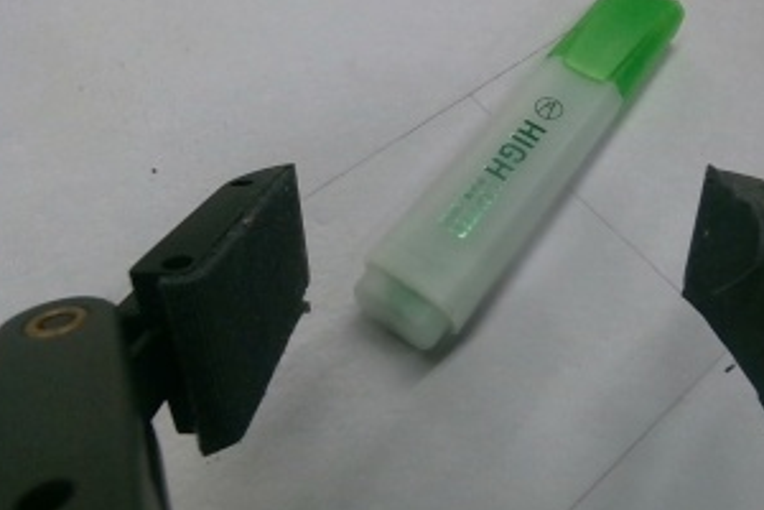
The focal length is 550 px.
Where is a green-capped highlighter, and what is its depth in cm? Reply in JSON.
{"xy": [444, 253], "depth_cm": 11.6}
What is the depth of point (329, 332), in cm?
12.3
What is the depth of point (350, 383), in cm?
11.8
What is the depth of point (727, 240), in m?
0.09
